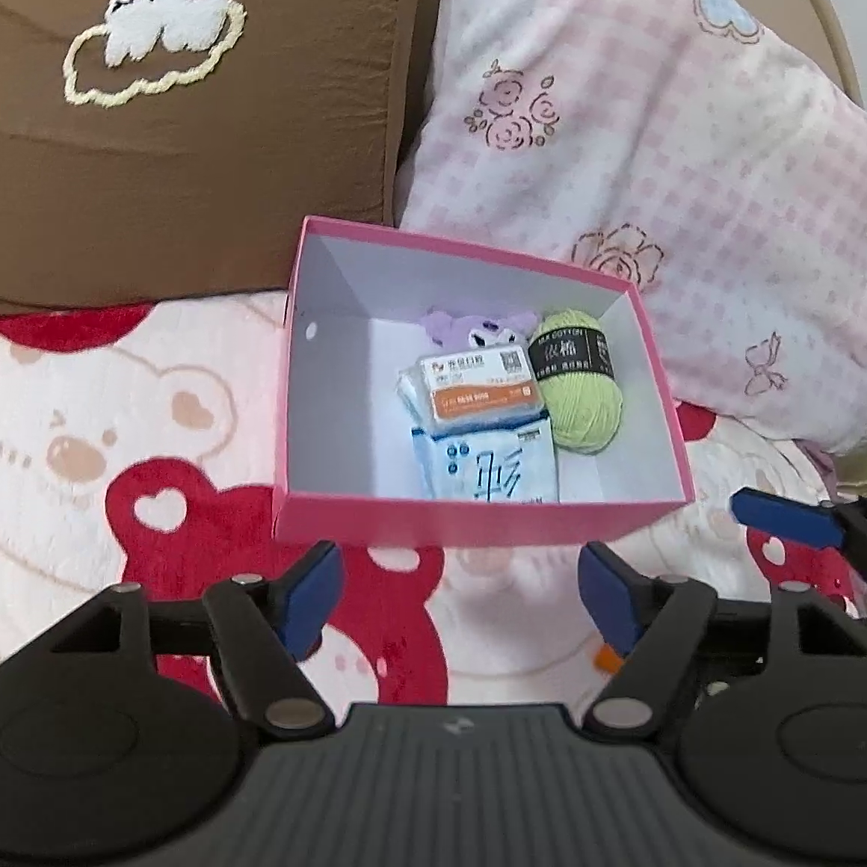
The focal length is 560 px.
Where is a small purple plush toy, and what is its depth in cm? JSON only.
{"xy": [463, 332], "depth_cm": 46.8}
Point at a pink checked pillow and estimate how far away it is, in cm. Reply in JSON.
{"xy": [617, 120], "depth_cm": 38.5}
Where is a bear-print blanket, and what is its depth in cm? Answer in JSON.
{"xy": [36, 461], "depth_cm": 32.3}
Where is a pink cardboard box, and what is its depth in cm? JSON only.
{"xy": [368, 441], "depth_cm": 42.8}
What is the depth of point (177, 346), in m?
0.40
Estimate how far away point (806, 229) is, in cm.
44.2
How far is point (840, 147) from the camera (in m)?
0.39
